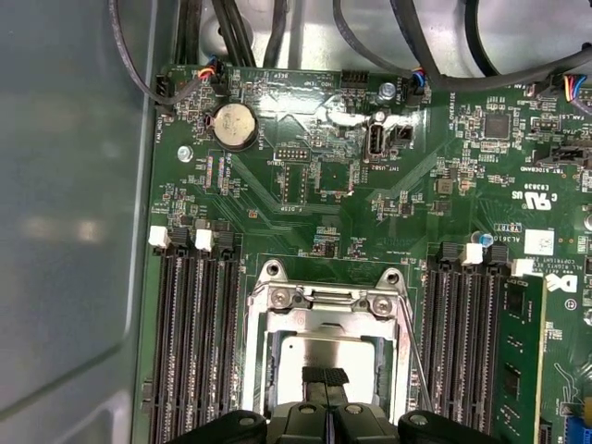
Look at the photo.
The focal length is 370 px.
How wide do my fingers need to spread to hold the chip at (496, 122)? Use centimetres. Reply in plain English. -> That'd be about 1.1 cm.
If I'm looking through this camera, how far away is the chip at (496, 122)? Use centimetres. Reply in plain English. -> Roughly 17.0 cm.
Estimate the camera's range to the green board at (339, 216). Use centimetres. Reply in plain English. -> Somewhere near 17.3 cm.
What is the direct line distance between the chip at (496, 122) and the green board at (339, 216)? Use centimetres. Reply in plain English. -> About 8.6 cm apart.
